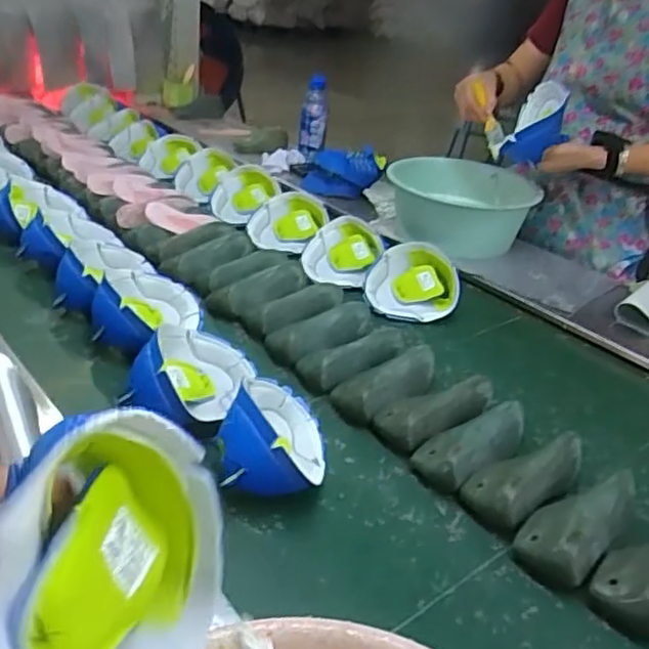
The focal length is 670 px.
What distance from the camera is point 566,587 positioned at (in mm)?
664

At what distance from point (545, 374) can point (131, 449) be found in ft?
2.800

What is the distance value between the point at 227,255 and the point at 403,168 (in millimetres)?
560

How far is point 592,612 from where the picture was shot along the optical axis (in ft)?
2.109

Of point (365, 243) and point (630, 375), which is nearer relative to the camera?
point (630, 375)

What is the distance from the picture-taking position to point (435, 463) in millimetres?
780

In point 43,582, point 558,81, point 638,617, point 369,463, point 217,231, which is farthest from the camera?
point 558,81

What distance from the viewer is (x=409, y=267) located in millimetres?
1195

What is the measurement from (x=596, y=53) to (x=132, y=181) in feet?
3.205

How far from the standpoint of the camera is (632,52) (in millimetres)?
1288

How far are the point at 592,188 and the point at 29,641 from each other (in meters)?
1.383

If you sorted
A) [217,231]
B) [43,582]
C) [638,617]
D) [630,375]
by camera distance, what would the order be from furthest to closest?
[217,231], [630,375], [638,617], [43,582]

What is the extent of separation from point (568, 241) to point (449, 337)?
485 mm

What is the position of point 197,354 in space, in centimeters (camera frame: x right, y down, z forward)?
(-17.0, 4.0, 89.6)

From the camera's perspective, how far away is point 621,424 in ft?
3.103

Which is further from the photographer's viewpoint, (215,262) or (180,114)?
(180,114)

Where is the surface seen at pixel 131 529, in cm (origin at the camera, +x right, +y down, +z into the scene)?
(-8.7, 9.3, 30.2)

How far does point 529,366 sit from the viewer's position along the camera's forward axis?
1.051 m

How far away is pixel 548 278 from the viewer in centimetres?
128.1

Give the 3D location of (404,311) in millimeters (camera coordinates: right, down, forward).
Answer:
(136, -22, 1137)

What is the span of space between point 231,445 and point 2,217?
764mm

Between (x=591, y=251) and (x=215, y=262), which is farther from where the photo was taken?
(x=591, y=251)

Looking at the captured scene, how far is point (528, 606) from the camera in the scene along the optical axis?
0.647 m
